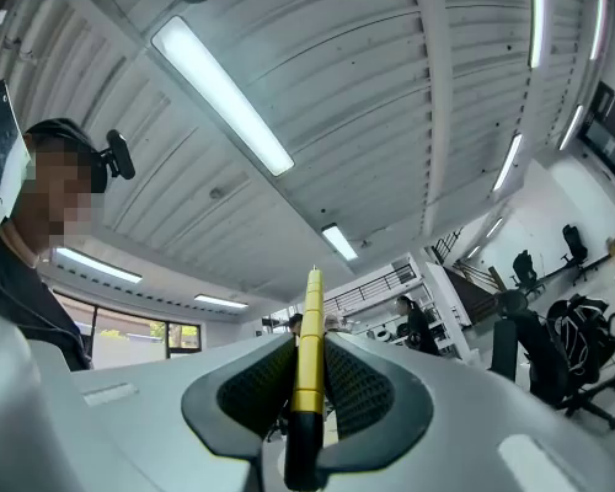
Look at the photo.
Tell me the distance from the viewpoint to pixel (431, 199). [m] Around 2.669 m.
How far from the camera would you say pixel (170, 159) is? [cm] Estimated at 130.6 cm.
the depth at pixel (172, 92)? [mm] Pixel (172, 92) sits about 796 mm away.
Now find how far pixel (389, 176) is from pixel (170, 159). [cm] That's roughly 242.4 cm.
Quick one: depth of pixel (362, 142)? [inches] That's 66.4 in.
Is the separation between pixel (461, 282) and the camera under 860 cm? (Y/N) Y
